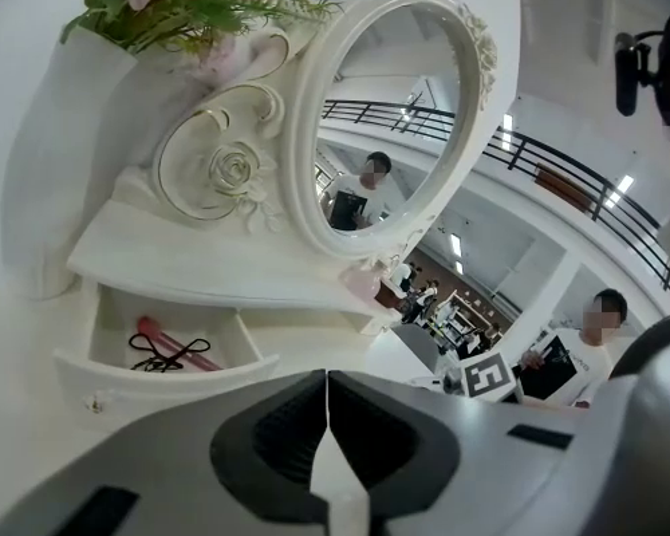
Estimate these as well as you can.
Give me the depth of pixel (425, 145). Answer: ~279.6 cm.
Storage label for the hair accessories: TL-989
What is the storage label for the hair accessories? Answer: The storage label for the hair accessories is TL-989.
How big is the depth gap between pixel (438, 95) and the spot at (164, 382)? Answer: ~297.5 cm.
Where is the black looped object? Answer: In the open drawer.
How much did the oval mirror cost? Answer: I can't tell the mirror's price from the photo.
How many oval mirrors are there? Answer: One mirror.
How far is pixel (215, 208) beyond the red stick at (152, 331) as seen from the camera? Answer: ~7.7 cm.
Give an estimate of the distance between the spot at (164, 382) and the red stick at (152, 331). Answer: ~10.9 cm.
